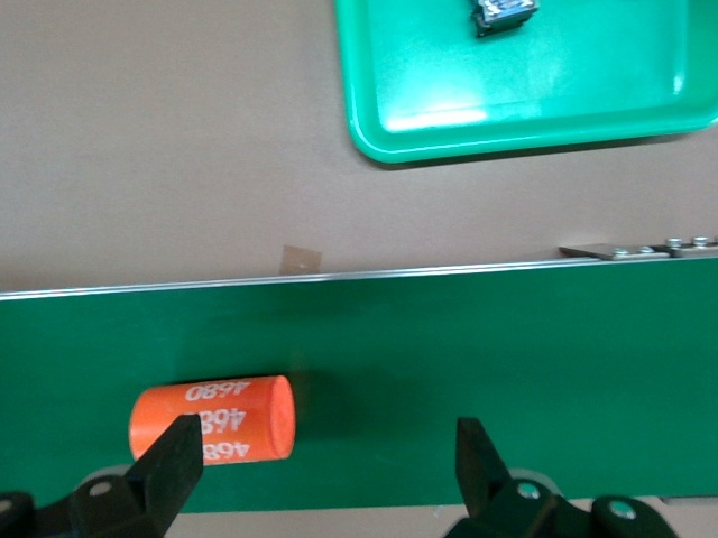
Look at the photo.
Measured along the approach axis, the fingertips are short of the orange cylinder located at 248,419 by 57 mm.
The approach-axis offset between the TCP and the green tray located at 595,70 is 151 mm.
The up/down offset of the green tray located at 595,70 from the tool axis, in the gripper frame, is 181 mm up.
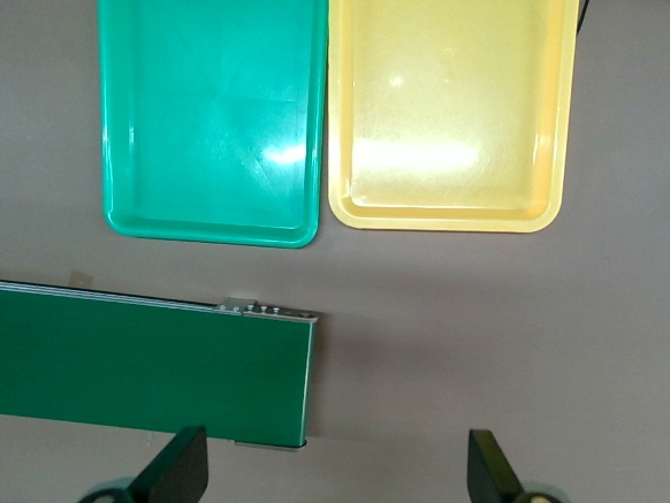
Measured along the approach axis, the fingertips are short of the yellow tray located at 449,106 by 376 mm.
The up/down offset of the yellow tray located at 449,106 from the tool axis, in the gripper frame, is 216 mm up.
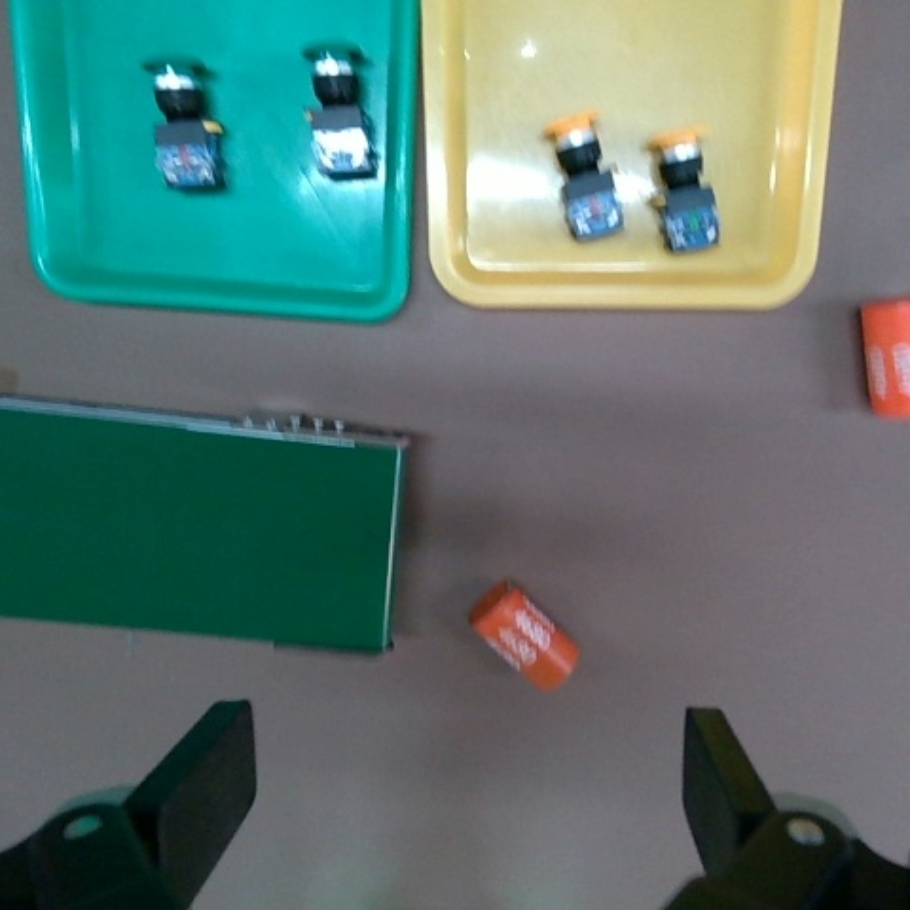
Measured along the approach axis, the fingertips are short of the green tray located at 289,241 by 373 mm.
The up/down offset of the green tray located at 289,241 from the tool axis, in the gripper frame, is 170 mm up.
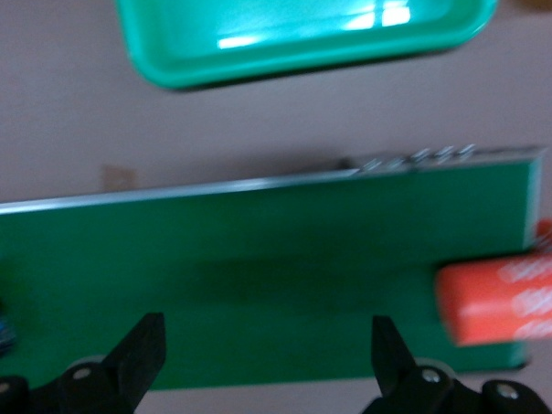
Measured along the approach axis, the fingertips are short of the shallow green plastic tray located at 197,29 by 120 mm.
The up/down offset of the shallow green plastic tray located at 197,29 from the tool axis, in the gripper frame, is 171 mm up.
